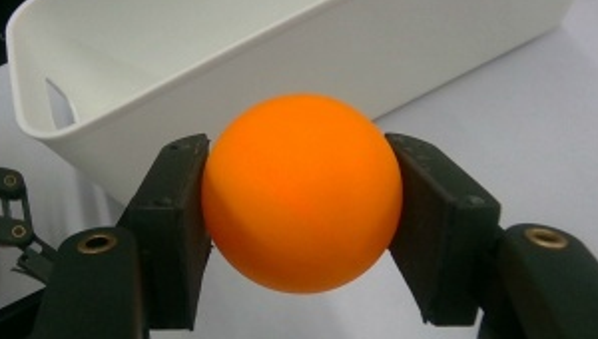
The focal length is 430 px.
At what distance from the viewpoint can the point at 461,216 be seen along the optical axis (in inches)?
2.89

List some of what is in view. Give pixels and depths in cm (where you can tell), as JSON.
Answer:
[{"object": "bin", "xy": [242, 30]}, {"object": "orange ball", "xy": [301, 204], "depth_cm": 7.4}]

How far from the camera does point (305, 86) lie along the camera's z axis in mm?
194

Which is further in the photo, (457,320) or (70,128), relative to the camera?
(70,128)

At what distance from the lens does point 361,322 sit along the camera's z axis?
0.632ft

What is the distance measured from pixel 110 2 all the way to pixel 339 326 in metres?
0.195

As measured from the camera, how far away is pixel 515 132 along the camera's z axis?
0.231 meters

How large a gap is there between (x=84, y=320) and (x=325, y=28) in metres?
0.147

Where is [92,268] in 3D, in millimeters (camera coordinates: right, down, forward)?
(-31, 15, 62)

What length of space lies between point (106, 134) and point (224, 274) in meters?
0.093

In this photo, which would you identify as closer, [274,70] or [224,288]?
[274,70]

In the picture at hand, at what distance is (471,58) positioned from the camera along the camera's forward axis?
24.0 centimetres

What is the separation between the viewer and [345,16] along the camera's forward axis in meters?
0.173

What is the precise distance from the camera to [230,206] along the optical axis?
78 mm

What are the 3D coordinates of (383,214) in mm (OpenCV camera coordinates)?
(15, 8, 81)

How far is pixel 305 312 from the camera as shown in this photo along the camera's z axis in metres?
0.199

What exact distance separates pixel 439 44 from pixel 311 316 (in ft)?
0.468
